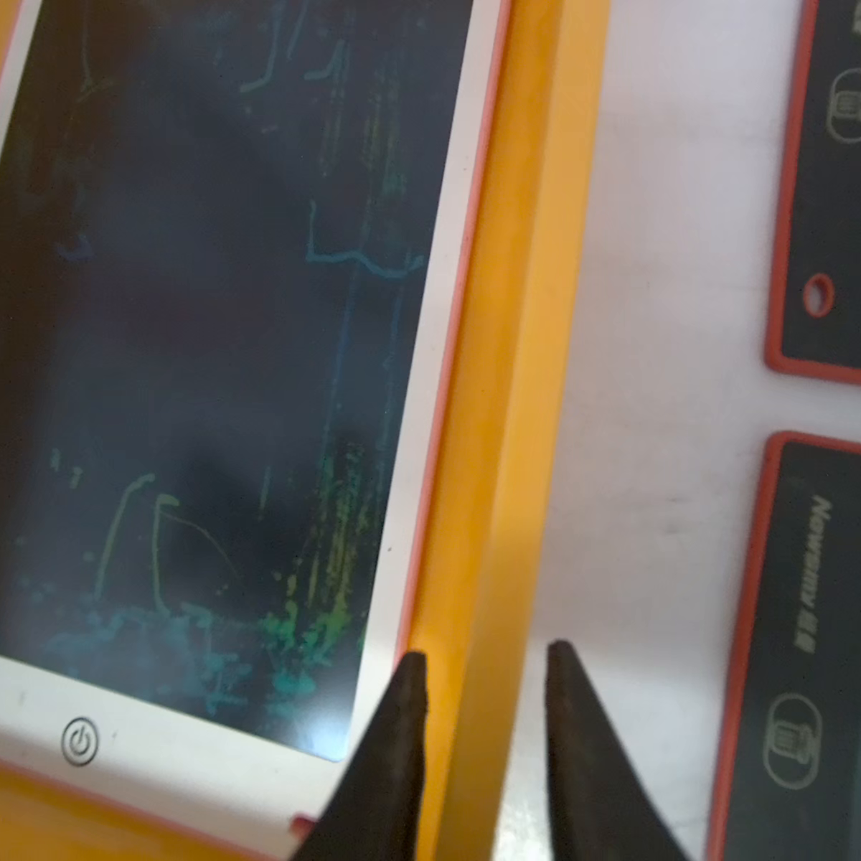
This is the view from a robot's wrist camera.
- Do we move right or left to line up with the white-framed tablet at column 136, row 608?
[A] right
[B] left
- [B] left
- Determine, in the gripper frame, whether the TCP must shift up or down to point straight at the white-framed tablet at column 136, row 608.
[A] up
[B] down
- [B] down
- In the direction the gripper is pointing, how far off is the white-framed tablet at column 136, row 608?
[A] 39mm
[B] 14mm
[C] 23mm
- [A] 39mm
